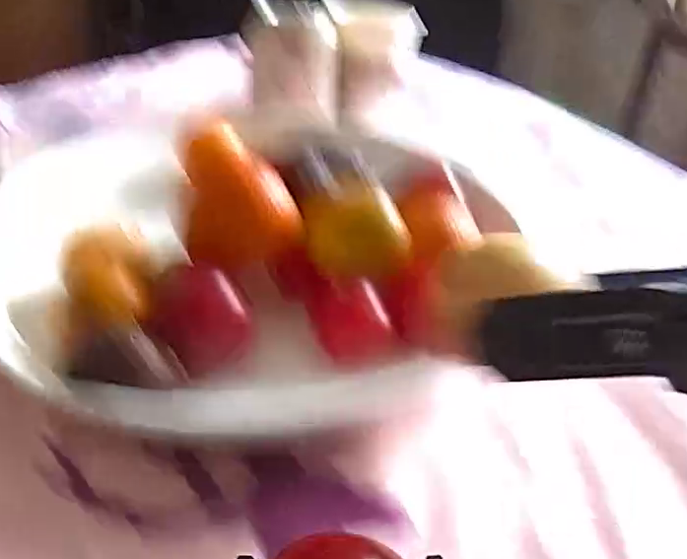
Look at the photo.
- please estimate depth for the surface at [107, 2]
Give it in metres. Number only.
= 1.002
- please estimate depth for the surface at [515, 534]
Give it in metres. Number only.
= 0.180
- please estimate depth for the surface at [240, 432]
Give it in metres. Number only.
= 0.167
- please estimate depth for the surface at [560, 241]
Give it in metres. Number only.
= 0.338
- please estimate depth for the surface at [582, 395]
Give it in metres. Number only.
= 0.238
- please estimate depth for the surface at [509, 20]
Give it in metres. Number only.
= 1.580
